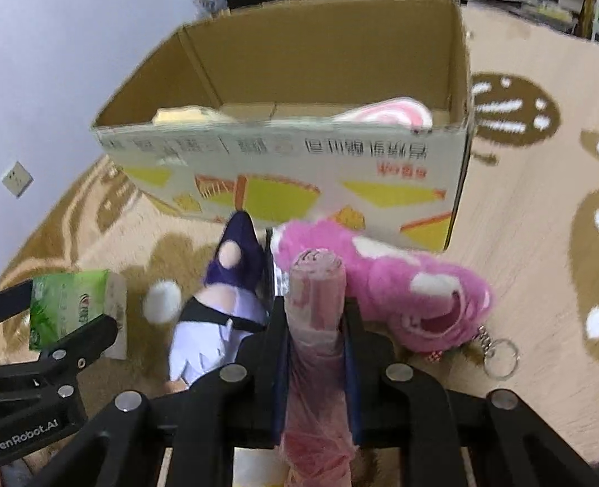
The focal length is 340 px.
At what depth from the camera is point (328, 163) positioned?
16.8cm

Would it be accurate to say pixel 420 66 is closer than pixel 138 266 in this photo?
Yes

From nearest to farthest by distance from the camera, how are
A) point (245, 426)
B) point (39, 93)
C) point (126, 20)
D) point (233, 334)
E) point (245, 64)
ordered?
1. point (245, 426)
2. point (233, 334)
3. point (245, 64)
4. point (39, 93)
5. point (126, 20)

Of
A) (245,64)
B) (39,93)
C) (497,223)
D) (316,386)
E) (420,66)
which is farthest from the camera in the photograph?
(39,93)

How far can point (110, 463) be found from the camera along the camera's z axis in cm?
4.7

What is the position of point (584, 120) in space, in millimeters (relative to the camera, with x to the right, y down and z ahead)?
(276, -114, 233)

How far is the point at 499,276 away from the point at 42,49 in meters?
1.206

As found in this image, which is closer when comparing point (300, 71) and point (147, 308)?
point (147, 308)

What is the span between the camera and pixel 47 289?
0.602 ft

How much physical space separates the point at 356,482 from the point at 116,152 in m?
0.263

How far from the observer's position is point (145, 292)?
0.833 feet

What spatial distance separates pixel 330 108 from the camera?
31.0 centimetres

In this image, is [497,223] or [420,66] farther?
[420,66]

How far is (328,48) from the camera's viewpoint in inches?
9.93

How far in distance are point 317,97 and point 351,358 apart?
0.918 ft

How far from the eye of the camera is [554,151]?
0.742 feet

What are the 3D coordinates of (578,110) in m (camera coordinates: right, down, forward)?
(0.278, -0.127, 0.240)

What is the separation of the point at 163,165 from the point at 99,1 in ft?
3.420

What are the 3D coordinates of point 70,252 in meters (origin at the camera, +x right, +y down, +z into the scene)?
(-0.256, 0.014, 0.323)

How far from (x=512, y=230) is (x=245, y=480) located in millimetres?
224

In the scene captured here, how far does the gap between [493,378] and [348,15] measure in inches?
10.59

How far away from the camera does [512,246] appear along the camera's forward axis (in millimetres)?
201

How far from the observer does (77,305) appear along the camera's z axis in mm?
175
